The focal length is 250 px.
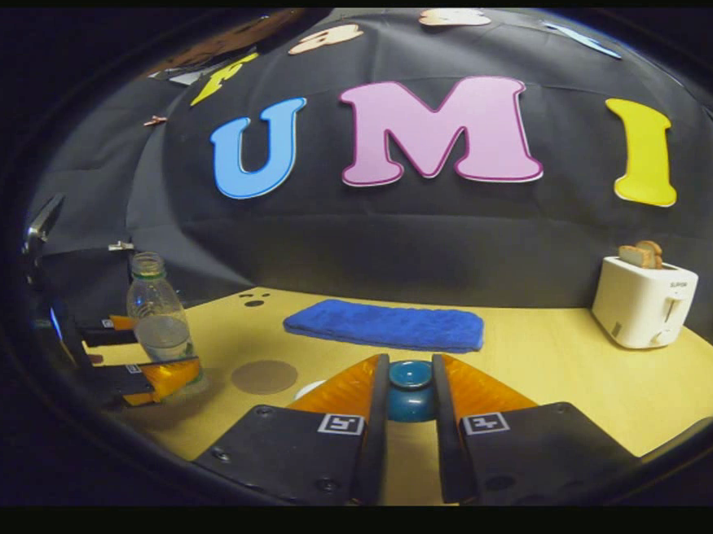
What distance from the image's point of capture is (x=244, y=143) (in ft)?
1.811

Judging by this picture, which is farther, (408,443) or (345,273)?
(345,273)

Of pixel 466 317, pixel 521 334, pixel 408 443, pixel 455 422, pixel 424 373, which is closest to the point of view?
pixel 455 422

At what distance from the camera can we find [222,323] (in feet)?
1.563

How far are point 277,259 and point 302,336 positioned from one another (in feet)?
0.986

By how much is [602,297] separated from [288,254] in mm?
706

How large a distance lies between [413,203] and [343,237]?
17.0 centimetres

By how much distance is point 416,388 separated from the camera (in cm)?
10.8

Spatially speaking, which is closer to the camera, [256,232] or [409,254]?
[409,254]

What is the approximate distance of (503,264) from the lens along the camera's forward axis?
1.328 ft

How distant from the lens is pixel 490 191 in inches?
14.40

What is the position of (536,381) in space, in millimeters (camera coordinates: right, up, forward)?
(209, -159, 204)

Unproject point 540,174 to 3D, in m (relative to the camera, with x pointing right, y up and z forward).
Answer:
(0.308, 0.195, 0.309)

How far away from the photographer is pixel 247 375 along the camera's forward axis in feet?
0.938

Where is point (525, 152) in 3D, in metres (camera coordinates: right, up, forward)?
(0.277, 0.238, 0.306)

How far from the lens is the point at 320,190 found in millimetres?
505

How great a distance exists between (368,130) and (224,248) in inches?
21.78

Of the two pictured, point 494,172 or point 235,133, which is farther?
point 235,133

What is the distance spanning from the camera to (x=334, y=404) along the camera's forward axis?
0.283 feet

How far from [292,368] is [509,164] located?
506 mm

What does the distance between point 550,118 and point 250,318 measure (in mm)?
774

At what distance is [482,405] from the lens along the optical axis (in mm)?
73

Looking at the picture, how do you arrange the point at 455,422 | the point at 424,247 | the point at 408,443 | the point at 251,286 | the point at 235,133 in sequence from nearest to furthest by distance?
the point at 455,422 < the point at 408,443 < the point at 424,247 < the point at 235,133 < the point at 251,286
